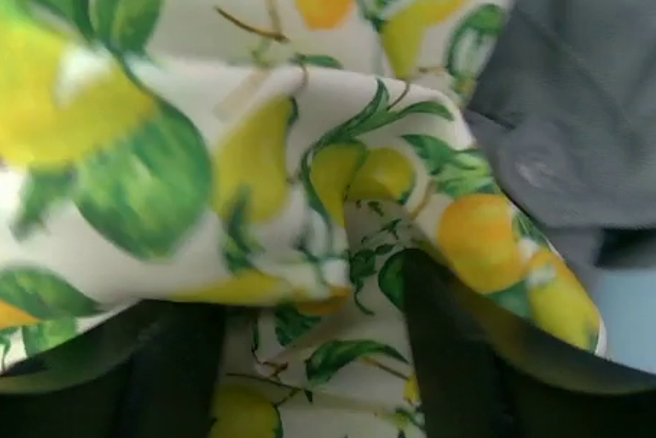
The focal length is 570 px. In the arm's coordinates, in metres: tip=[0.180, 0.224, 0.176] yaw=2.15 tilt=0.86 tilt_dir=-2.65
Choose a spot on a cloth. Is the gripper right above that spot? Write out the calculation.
Cloth: at (162, 67)
Going straight down, the gripper lands at: (314, 262)
Error right in the picture ≈ -0.028 m
Error up in the picture ≈ 0.038 m
Picture right, in the arm's axes = (cos(yaw), sin(yaw)) = (cos(2.15), sin(2.15)) = (-0.547, 0.837)
Picture up, in the arm's axes = (-sin(yaw), cos(yaw)) = (-0.837, -0.547)
Move = error right × picture right + error up × picture up = -0.028 × (-0.547, 0.837) + 0.038 × (-0.837, -0.547) = (-0.016, -0.044) m
New position = tip + move = (0.180, 0.224) + (-0.016, -0.044) = (0.164, 0.180) m
Length of the move = √((-0.016)² + (-0.044)²) = 0.047 m
Lined up (within 0.02 m)? 0.047 ≥ 0.02, so no
